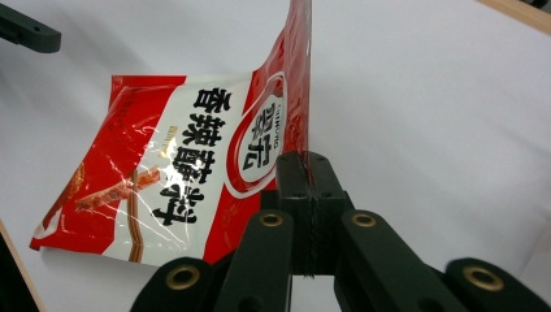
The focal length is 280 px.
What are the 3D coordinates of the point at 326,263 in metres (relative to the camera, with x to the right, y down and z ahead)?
(0.015, 0.031, 0.082)

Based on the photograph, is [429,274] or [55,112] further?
[55,112]

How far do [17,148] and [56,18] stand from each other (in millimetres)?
163

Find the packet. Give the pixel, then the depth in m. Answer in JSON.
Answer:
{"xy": [176, 161], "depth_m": 0.196}

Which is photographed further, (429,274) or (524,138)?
(524,138)

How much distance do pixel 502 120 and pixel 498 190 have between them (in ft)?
0.24

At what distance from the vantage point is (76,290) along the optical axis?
166 millimetres

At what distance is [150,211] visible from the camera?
0.18 m

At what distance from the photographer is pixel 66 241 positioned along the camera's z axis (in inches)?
6.49

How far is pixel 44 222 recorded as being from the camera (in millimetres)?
171

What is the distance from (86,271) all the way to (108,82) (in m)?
0.16

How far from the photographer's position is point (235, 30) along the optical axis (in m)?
0.29

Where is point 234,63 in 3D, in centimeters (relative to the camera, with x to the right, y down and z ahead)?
(-3.8, -8.9, 26.8)

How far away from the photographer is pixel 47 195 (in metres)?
0.20

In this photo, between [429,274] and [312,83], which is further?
[312,83]

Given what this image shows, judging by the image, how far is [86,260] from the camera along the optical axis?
0.17 m

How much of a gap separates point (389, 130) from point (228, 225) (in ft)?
0.50

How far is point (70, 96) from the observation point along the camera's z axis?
0.24 meters
